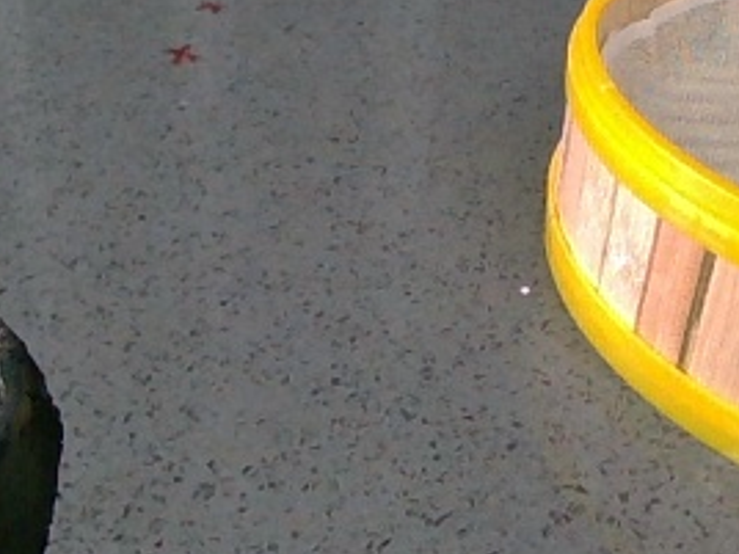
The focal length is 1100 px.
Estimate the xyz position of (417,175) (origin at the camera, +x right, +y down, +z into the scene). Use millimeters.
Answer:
(16, -34, 363)

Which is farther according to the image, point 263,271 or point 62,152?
point 62,152

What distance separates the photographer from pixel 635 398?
280 millimetres

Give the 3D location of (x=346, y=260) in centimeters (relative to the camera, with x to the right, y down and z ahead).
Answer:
(-0.7, -0.5, 32.4)

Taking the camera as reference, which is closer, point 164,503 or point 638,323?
point 164,503

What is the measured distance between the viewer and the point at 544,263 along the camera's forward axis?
32.5cm

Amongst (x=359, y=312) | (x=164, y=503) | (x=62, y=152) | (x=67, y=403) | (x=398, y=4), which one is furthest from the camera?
(x=398, y=4)

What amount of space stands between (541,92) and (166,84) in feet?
0.464

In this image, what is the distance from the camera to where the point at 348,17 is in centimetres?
46.2

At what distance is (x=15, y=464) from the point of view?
0.090 meters

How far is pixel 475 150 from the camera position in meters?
0.377

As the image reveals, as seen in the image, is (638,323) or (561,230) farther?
(561,230)

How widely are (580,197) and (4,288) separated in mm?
162

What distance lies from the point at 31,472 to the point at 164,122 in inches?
12.07

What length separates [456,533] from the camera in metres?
0.245

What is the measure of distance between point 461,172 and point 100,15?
7.41 inches

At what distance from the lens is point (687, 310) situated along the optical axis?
25.9 cm

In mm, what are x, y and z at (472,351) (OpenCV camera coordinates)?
(28, 19, 294)

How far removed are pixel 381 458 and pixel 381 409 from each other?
0.017m

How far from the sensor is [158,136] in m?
0.380

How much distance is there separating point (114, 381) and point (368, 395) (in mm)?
64

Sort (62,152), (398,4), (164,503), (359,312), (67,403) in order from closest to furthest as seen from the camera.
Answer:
1. (164,503)
2. (67,403)
3. (359,312)
4. (62,152)
5. (398,4)

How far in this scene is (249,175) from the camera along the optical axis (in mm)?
361
